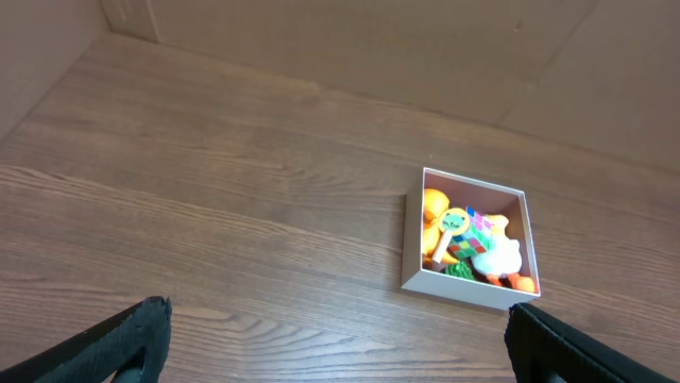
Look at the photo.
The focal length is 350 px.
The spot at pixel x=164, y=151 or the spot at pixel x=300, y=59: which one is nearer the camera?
the spot at pixel x=164, y=151
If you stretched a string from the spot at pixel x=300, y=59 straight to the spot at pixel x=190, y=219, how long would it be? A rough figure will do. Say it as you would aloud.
forty-one centimetres
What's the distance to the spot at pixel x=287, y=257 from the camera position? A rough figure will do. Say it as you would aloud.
fifty-seven centimetres
